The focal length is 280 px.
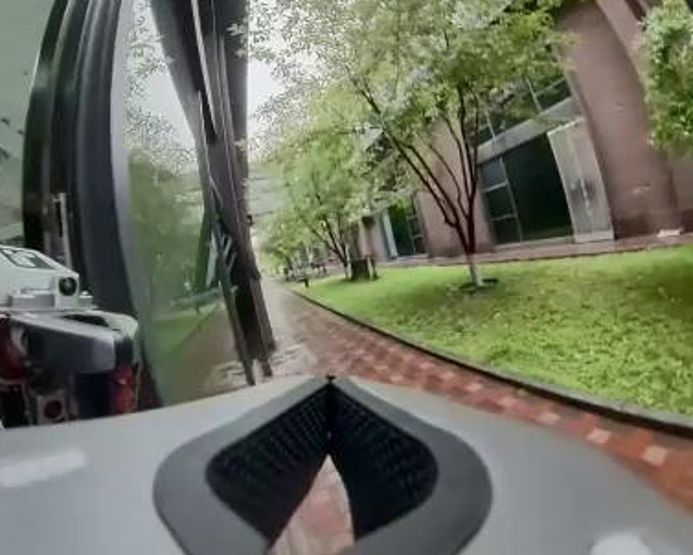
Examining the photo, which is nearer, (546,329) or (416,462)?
(416,462)

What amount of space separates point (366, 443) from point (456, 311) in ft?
11.11

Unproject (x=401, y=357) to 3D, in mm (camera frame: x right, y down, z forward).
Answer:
(516, 752, 2564)

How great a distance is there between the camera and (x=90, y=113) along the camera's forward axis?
262 mm

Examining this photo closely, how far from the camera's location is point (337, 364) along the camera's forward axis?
2.77 m

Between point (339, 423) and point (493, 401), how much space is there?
1.81m

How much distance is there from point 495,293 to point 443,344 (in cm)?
143.2

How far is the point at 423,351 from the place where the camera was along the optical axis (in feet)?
8.31

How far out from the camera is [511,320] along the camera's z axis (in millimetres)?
2480

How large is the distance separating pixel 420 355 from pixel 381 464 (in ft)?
8.47

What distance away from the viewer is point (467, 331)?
102.40 inches

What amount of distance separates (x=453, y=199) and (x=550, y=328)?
2.45 m

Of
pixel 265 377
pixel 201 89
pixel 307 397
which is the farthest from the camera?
pixel 265 377

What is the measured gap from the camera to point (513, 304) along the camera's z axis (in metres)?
2.84

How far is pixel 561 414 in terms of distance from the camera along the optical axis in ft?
3.86

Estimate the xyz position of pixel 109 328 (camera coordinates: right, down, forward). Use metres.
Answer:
(-0.133, 0.032, 0.127)

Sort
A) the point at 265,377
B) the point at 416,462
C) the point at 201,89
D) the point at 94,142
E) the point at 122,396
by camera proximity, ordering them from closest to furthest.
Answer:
1. the point at 416,462
2. the point at 122,396
3. the point at 94,142
4. the point at 201,89
5. the point at 265,377

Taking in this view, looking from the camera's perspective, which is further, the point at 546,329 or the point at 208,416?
the point at 546,329

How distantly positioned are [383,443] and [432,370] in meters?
2.28

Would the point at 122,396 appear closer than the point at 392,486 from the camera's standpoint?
No

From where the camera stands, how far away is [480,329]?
8.268 ft

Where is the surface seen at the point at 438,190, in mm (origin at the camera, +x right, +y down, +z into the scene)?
(1364, -1265, 3860)

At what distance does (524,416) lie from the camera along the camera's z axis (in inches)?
50.79
